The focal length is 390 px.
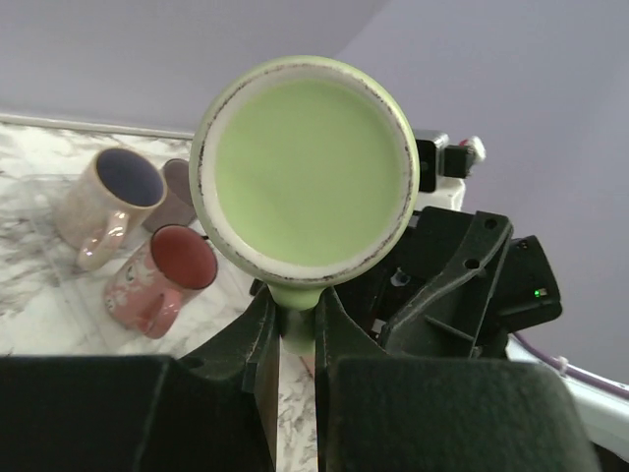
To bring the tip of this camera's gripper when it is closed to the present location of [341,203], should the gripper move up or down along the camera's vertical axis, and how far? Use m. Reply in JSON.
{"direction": "up", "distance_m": 0.029}

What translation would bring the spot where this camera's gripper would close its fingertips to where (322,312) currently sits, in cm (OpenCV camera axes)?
(0.8, 0.1, -4.1)

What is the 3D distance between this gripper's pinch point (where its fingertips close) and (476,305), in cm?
12.8

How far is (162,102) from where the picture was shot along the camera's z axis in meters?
0.657

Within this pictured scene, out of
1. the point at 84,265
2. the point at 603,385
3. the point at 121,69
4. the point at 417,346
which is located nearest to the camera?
the point at 417,346

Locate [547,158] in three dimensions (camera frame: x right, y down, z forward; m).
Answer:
(0.409, -0.145, 0.678)

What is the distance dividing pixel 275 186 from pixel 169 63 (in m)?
0.589

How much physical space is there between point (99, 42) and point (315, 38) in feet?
1.299

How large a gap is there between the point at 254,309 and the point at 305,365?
0.605 m

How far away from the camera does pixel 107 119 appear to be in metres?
0.617

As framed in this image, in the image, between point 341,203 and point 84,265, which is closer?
point 341,203

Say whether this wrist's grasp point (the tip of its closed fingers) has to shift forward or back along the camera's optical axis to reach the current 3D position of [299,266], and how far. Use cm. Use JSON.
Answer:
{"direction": "back", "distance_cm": 4.5}

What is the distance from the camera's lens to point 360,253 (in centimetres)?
10.3

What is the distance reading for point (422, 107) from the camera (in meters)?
0.765

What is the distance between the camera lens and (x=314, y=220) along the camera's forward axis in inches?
4.01

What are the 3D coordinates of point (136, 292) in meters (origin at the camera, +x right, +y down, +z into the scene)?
(-0.202, 0.058, 0.427)

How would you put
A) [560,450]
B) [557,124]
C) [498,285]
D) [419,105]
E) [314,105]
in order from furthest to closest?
[419,105] > [557,124] > [498,285] > [314,105] > [560,450]

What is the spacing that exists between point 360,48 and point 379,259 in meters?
0.809

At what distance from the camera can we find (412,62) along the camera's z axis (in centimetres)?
75.9

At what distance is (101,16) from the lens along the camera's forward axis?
0.456 m

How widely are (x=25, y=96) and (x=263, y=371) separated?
1.947ft

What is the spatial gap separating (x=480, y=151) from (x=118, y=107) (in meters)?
0.562

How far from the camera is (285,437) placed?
0.569m

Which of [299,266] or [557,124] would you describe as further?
[557,124]

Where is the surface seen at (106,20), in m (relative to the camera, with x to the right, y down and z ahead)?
(-0.257, -0.268, 0.463)

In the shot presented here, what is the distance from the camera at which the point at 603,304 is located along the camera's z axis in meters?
0.675

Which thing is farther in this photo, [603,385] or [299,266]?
[603,385]
